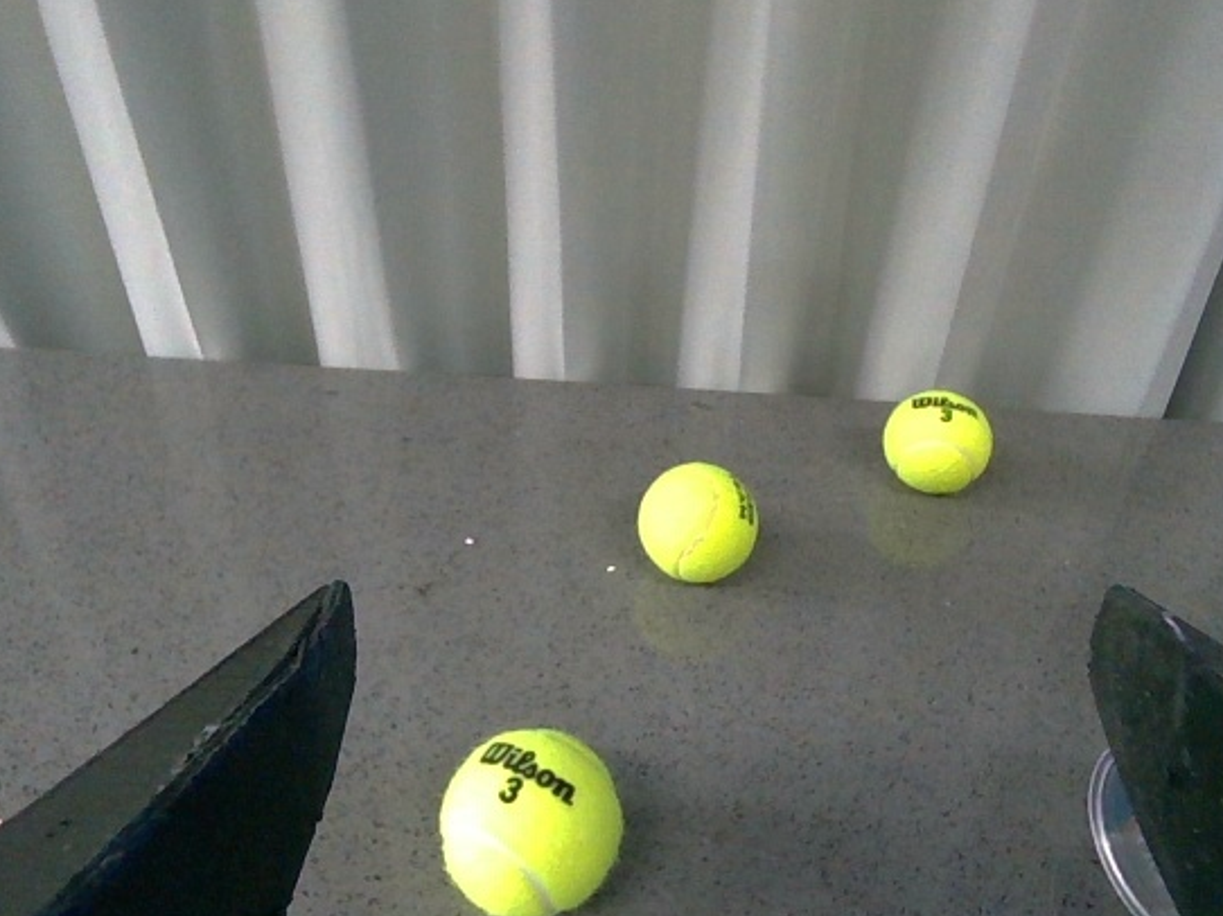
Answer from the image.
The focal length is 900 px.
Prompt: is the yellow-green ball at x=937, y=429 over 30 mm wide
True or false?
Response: true

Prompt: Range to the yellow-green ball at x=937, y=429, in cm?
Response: 57.4 cm

